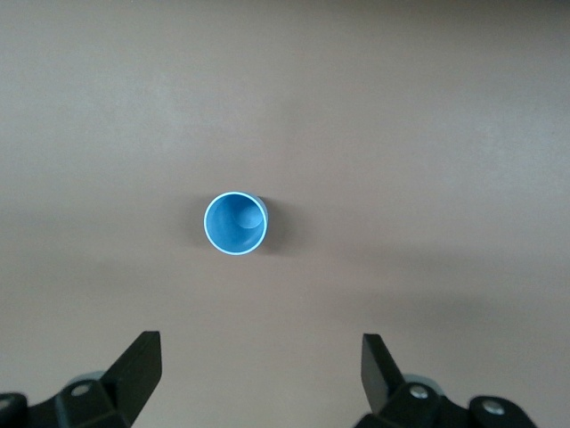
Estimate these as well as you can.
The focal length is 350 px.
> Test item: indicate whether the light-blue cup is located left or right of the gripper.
left
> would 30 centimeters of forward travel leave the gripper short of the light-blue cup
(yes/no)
yes
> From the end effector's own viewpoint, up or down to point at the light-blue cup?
up
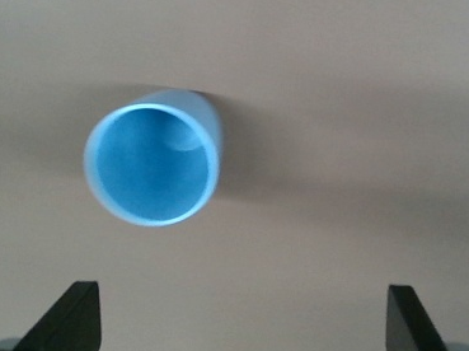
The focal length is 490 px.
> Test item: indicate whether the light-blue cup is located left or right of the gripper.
left
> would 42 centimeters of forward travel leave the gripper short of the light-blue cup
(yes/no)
no
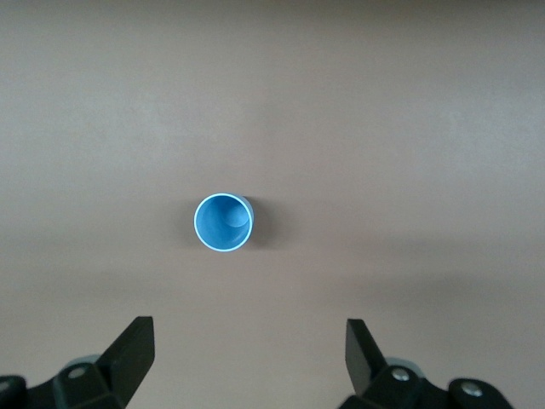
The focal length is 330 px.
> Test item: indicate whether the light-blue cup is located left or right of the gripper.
left
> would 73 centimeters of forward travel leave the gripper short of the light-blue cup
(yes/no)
no
